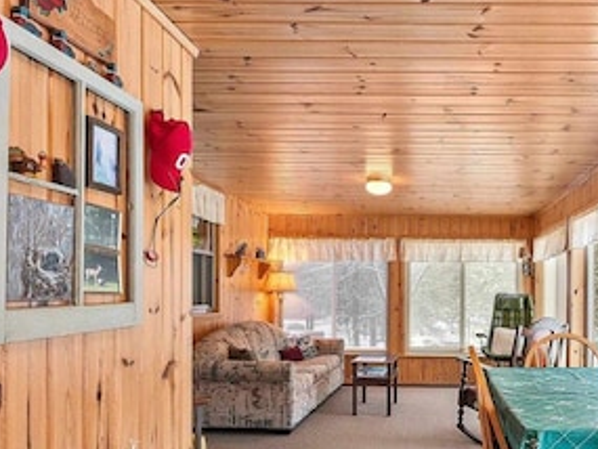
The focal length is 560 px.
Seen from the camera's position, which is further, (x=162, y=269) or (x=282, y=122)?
(x=282, y=122)

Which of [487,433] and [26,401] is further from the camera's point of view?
[487,433]

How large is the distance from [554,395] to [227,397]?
3.49 meters

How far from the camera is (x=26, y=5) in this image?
1593 mm

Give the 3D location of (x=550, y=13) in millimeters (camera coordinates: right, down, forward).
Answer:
(941, -786, 2021)

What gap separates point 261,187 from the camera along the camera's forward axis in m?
6.07

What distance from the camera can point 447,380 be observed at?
23.0 feet

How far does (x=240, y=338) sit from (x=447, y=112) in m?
3.52

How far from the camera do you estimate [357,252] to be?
7.49 meters

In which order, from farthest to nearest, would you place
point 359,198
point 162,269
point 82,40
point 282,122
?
point 359,198 > point 282,122 > point 162,269 > point 82,40

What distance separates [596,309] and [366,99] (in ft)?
9.97

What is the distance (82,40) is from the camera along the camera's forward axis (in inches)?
70.2

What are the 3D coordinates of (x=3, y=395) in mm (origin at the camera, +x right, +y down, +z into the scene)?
(-640, 398, 1423)

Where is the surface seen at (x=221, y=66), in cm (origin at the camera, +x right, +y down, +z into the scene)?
(-32, -72, 290)

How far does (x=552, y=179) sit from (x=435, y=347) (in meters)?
3.27

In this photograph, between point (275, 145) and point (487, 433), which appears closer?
point (487, 433)

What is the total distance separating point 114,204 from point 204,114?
200cm

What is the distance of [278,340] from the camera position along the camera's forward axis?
669 cm

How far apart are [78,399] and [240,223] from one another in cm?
536

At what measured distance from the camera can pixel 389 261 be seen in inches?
293

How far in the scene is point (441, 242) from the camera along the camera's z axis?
7263 mm

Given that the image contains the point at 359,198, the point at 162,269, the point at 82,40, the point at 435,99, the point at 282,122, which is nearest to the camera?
the point at 82,40

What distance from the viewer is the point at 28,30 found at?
1.58 meters
